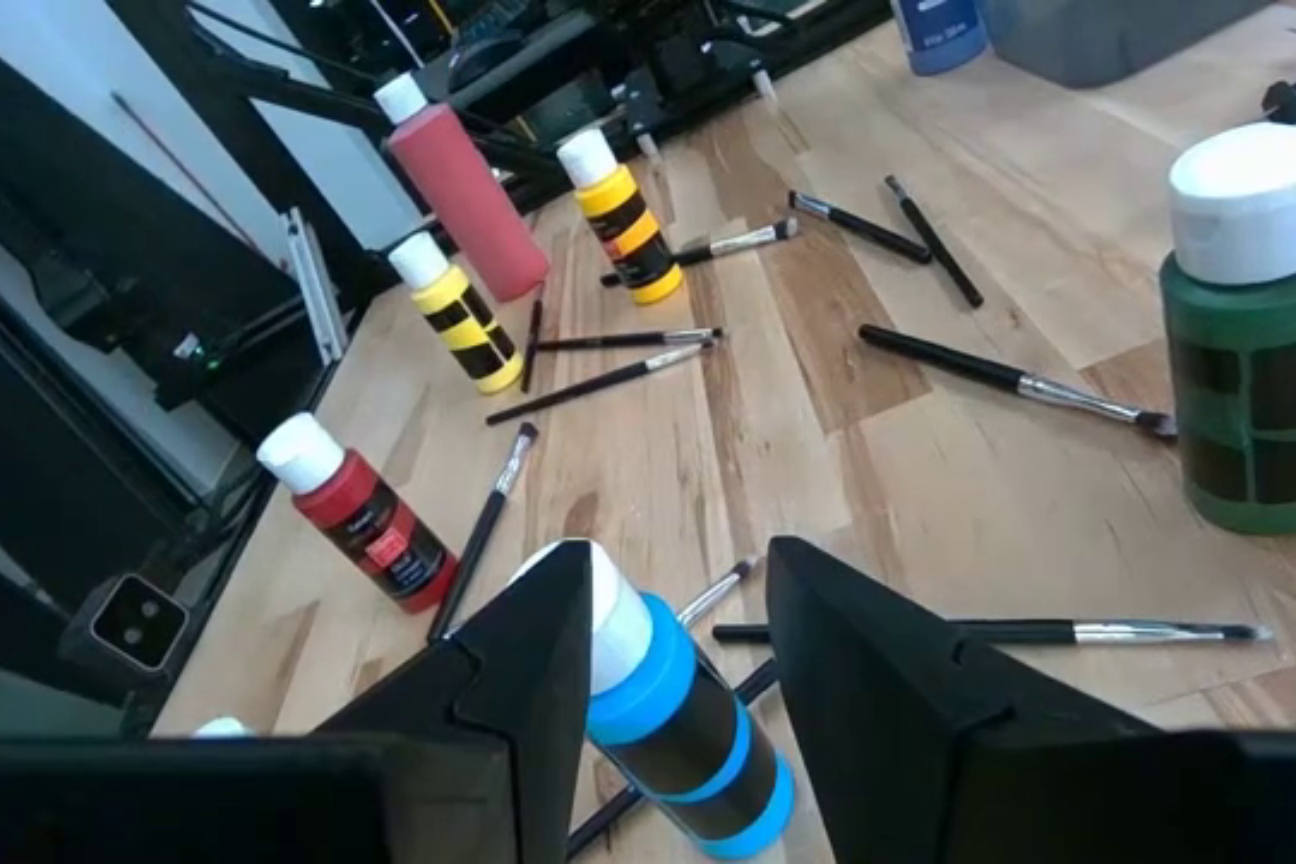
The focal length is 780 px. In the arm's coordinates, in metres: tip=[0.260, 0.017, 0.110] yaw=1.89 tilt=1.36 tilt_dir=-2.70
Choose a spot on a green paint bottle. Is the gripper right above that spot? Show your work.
Green paint bottle: pixel (1261, 267)
Spot straight below the gripper: below the image
Gap right in the image ≈ 0.112 m
Gap up in the image ≈ 0.068 m
Image right, in the arm's axes = (cos(yaw), sin(yaw)) = (cos(1.89), sin(1.89)) = (-0.314, 0.949)
Image up, in the arm's axes = (-sin(yaw), cos(yaw)) = (-0.949, -0.314)
Move = gap right × image right + gap up × image up = 0.112 × (-0.314, 0.949) + 0.068 × (-0.949, -0.314) = (-0.100, 0.085) m
Goal = tip + move = (0.260, 0.017) + (-0.100, 0.085) = (0.160, 0.102) m
Distance to move = √((-0.100)² + 0.085²) = 0.131 m
Lined up (within 0.02 m)? 0.131 ≥ 0.02, so no
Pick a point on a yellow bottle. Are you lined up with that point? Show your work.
Yellow bottle: pixel (610, 200)
Spot straight below the gripper: below the image
Gap right in the image ≈ -0.044 m
Gap up in the image ≈ 0.345 m
Image right, in the arm's axes = (cos(yaw), sin(yaw)) = (cos(1.89), sin(1.89)) = (-0.314, 0.949)
Image up, in the arm's axes = (-sin(yaw), cos(yaw)) = (-0.949, -0.314)
Move = gap right × image right + gap up × image up = -0.044 × (-0.314, 0.949) + 0.345 × (-0.949, -0.314) = (-0.314, -0.150) m
Goal = tip + move = (0.260, 0.017) + (-0.314, -0.150) = (-0.054, -0.133) m
Distance to move = √((-0.314)² + (-0.150)²) = 0.348 m
Lined up (within 0.02 m)? 0.348 ≥ 0.02, so no
